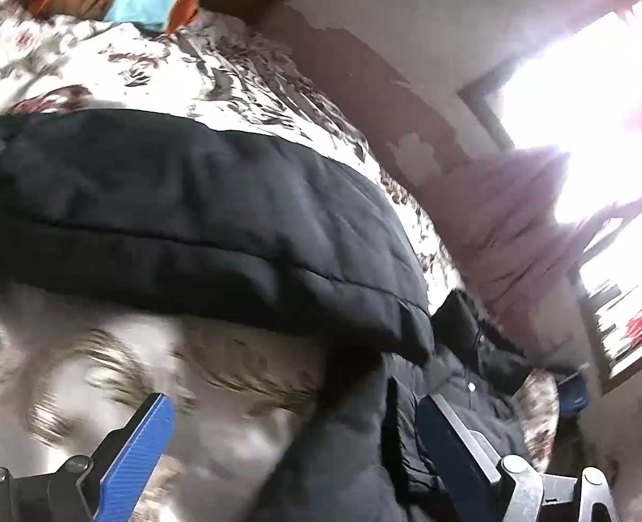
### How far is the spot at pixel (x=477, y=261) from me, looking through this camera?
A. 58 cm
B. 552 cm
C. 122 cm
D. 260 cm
C

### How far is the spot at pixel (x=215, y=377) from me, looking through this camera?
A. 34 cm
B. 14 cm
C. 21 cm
B

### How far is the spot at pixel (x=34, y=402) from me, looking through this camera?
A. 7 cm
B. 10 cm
A

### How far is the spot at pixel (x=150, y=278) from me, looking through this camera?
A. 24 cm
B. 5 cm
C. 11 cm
C

